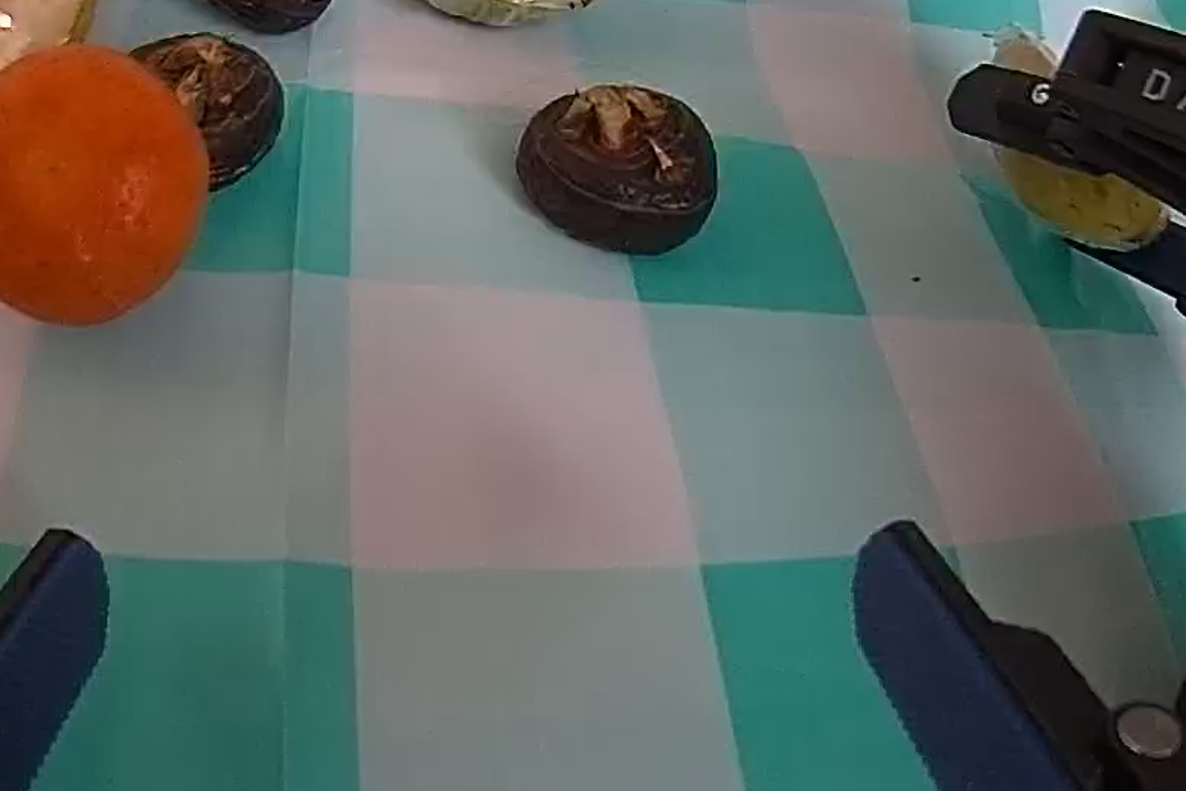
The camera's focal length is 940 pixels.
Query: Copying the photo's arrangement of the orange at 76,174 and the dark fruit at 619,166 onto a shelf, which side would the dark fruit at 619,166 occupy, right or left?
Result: Right.
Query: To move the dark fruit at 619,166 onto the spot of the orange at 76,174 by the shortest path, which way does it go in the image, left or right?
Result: Left.
